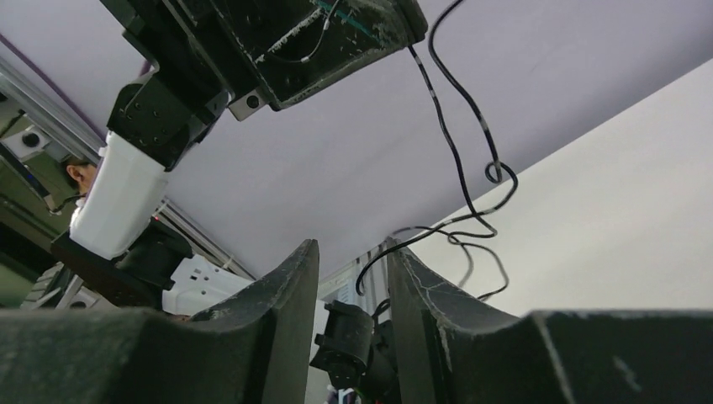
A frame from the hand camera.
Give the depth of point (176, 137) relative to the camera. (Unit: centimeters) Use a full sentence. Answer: The camera sees point (176, 137) at a depth of 27.9 cm.
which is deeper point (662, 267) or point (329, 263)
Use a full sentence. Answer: Looking at point (662, 267) and point (329, 263), the one further back is point (329, 263).
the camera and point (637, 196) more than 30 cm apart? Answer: Yes.
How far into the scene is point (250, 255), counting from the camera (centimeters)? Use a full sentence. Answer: Point (250, 255) appears at a camera distance of 79.4 cm.
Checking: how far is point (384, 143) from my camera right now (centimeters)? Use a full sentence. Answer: Seen from the camera, point (384, 143) lies at a depth of 67.6 cm.
